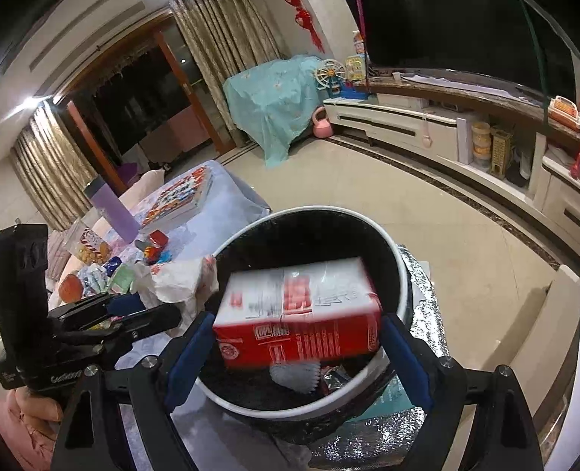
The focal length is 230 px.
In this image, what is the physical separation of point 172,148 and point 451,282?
404.1 cm

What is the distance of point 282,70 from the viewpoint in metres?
1.665

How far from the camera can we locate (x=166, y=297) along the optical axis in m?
0.142

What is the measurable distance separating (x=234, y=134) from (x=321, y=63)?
1.365 m

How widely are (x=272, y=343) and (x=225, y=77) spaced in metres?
2.778

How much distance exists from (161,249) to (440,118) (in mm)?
1112

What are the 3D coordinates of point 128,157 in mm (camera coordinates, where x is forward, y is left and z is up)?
(2999, 2663, 1329)

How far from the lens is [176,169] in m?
3.182

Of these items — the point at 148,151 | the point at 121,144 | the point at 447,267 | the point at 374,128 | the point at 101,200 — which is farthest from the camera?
the point at 148,151

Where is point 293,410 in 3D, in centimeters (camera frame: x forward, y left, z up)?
(10.4, -0.2, -9.8)

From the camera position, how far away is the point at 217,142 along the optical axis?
8.608 feet

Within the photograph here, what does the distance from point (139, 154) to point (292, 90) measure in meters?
2.998

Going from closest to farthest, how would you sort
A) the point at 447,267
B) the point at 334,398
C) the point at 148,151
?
the point at 334,398 → the point at 447,267 → the point at 148,151

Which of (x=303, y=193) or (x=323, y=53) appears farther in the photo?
(x=323, y=53)

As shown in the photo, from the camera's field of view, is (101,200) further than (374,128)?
No

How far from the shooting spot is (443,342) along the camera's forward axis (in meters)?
0.335

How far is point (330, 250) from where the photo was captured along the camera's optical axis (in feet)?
0.790

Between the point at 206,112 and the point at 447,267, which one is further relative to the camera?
the point at 206,112

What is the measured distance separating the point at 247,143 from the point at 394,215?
2133mm

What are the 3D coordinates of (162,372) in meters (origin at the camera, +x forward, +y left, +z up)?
(0.062, 0.046, -0.047)

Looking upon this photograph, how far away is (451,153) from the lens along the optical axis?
81.9 centimetres

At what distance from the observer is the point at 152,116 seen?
110.92 inches

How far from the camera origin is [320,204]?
46.48 inches
